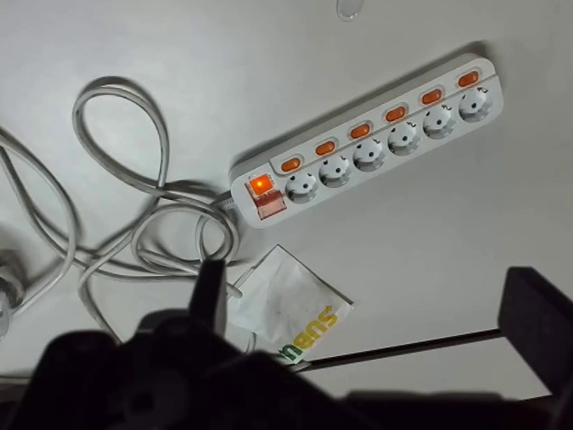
Depth to the spot at (x=228, y=33), please. Answer in a sentence. -> I'd estimate 0.535 metres.
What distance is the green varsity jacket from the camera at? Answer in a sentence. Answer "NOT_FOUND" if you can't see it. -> NOT_FOUND
